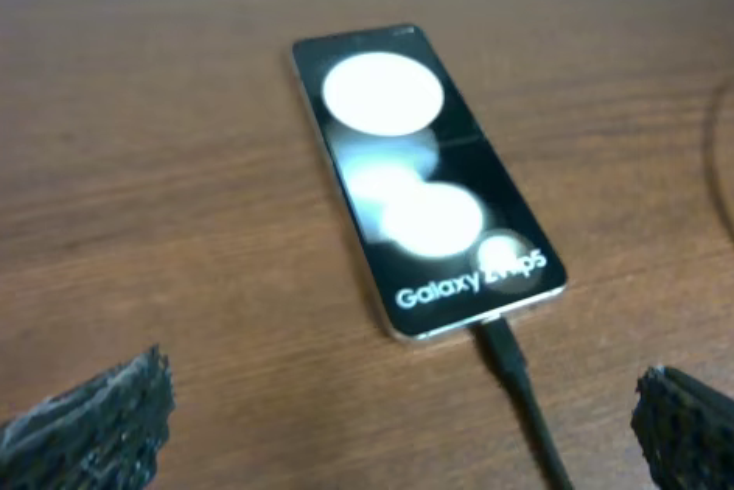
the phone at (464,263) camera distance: 7.4 inches
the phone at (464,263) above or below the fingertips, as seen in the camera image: above
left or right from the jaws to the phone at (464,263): right
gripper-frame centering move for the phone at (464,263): right by 0.8 inches, then down by 1.1 inches
